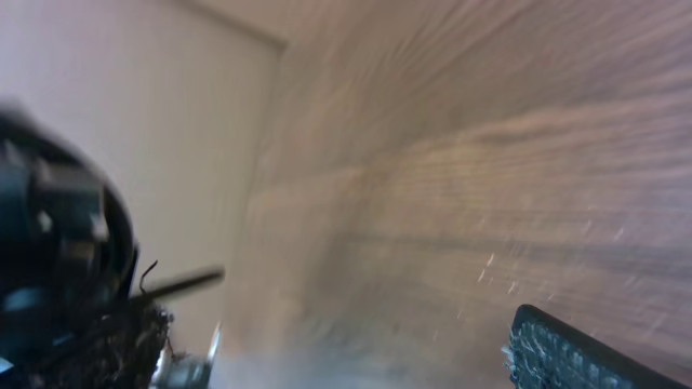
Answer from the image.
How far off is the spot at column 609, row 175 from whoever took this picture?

15.3 cm.

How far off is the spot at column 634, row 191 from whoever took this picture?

14.3 cm.

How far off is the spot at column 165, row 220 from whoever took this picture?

75.6 cm.

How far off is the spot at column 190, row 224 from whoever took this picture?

78.0 cm.

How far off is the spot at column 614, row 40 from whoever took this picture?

16.3 cm.

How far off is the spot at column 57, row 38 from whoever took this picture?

66.9 cm.

